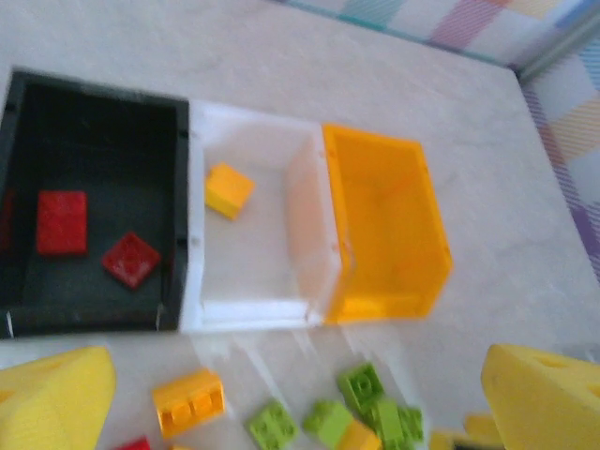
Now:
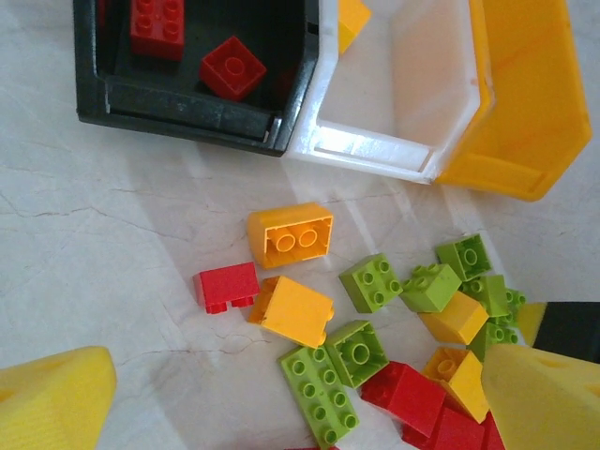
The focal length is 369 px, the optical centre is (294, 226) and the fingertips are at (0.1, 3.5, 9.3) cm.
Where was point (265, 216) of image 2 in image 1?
[158, 393]
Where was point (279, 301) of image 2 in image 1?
out of view
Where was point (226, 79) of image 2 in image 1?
[124, 271]
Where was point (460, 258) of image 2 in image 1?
[353, 388]
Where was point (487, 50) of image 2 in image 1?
[345, 219]
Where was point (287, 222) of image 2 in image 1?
[178, 396]
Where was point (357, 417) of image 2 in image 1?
out of view
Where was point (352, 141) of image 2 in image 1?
[236, 310]
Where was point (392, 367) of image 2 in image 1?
out of view
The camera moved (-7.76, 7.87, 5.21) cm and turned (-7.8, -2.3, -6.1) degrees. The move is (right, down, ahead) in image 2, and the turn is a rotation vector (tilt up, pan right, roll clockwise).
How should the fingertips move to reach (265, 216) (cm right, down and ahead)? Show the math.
Same point in image 1: (158, 393)
Lens distortion: small
Corrected for the turn = (158, 393) rotated by (7.8, 2.3, 6.1) degrees = (167, 320)
Shift in y = 320 - 216 = 104 px
Pixels from centre = 320 - 226 = 94 px
Depth = (focal length * move down - pixels from centre * move ahead) / shift = (369 * 7.87 - 94 * 5.21) / 104 = (2904.03 - 489.74) / 104 = 2414.29 / 104 = 23.2 cm
Right of the camera = (x - centre x) * depth / focal length = (265 - 294) * 23.2 / 369 = -1.8 cm
Down from the camera = (y - centre y) * depth / focal length = (216 - 226) * 23.2 / 369 = -0.6 cm
From the fingertips = (right, down, depth) - fingertips = (-1.8, -0.6, 23.2) - (0.1, 3.5, 9.3) = (-1.9, -4.1, 13.9) cm
Between the fingers? no
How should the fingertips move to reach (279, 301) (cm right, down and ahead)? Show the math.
Same point in image 1: out of view, so can't triangulate
Depth: about 21.5 cm
Right of the camera = (x - centre x) * depth / focal length = (279 - 294) * 21.5 / 369 = -0.9 cm
Down from the camera = (y - centre y) * depth / focal length = (301 - 226) * 21.5 / 369 = 4.4 cm
From the fingertips = (right, down, depth) - fingertips = (-0.9, 4.4, 21.5) - (0.1, 3.5, 9.3) = (-1.0, 0.9, 12.2) cm
Between the fingers? no
